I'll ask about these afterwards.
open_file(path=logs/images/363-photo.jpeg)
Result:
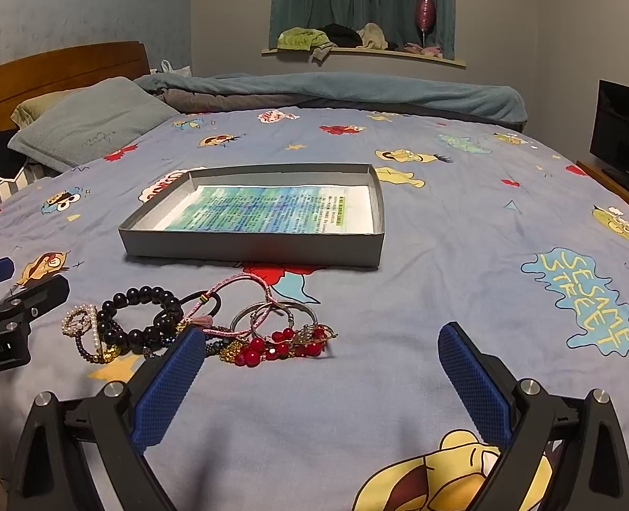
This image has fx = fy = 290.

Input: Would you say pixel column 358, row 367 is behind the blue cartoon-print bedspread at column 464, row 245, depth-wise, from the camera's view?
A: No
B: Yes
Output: A
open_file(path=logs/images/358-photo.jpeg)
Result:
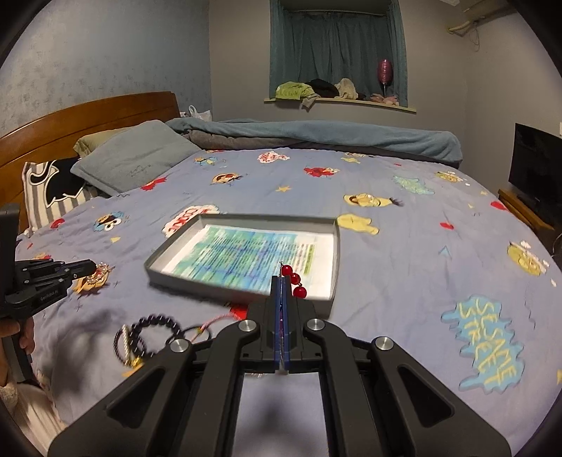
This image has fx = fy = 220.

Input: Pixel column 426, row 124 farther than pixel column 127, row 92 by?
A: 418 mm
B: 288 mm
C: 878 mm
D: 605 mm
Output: D
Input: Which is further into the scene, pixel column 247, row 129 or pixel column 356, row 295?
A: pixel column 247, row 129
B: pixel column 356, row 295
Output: A
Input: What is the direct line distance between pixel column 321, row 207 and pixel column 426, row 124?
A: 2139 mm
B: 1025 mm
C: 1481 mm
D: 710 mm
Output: A
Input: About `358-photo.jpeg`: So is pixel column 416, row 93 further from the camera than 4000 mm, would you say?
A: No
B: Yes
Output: A
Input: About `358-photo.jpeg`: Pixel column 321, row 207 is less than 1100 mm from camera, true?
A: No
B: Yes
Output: B
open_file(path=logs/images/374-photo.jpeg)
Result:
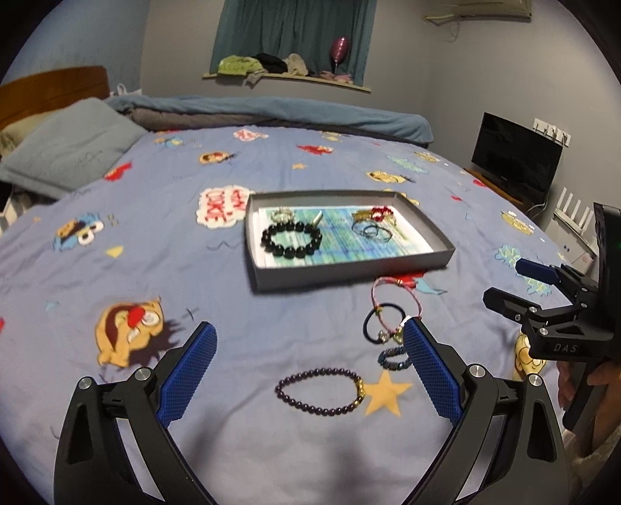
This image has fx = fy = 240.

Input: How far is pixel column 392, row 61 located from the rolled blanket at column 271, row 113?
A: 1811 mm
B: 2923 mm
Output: A
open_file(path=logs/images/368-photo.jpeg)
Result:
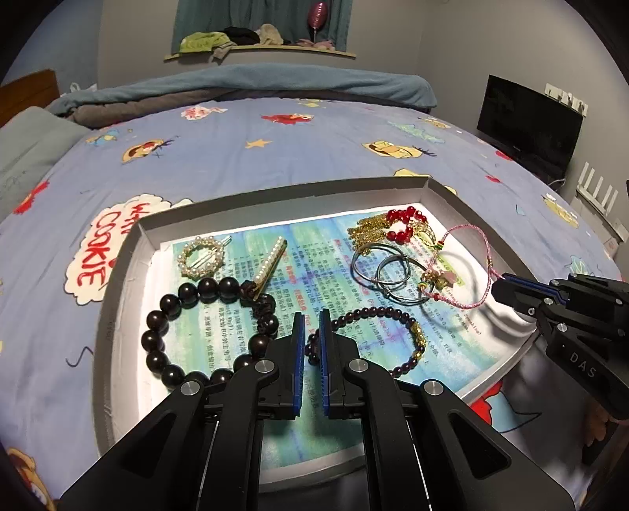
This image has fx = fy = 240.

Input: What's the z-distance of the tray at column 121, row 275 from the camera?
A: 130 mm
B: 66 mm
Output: A
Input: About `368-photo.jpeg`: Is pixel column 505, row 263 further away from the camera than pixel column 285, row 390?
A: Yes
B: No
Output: A
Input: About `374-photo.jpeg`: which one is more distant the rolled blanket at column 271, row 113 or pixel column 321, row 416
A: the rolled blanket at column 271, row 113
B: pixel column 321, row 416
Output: A
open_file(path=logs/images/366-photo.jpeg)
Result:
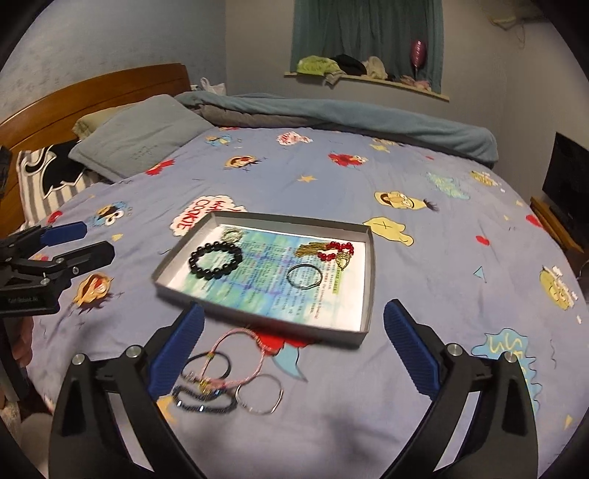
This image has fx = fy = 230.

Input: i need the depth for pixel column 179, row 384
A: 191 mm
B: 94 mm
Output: A
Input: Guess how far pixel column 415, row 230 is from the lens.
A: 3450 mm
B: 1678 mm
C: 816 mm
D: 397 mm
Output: D
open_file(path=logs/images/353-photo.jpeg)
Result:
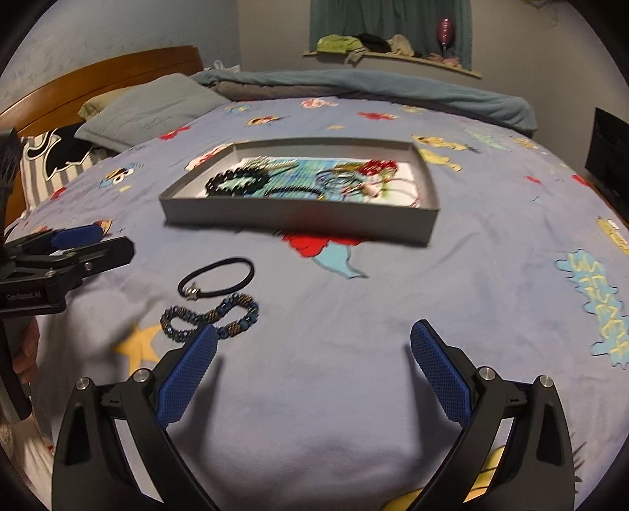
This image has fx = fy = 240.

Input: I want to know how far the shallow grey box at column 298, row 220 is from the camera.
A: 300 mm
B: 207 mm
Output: B
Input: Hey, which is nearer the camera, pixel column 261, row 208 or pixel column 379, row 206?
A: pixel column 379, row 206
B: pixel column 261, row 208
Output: A
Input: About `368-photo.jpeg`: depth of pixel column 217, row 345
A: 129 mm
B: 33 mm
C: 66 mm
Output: A
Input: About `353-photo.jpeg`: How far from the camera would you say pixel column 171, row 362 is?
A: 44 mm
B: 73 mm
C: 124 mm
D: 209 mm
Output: B
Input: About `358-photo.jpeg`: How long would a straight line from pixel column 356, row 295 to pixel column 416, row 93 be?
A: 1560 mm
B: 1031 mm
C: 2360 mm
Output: C
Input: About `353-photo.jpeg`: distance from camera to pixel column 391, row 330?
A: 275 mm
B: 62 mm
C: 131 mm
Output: C
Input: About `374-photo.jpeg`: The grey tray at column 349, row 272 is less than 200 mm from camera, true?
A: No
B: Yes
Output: A
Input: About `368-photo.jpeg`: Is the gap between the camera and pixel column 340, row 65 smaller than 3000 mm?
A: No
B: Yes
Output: B
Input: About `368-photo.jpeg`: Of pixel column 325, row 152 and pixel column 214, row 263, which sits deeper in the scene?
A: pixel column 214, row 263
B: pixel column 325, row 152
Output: B
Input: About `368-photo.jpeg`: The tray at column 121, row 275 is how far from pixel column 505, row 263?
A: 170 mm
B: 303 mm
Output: B
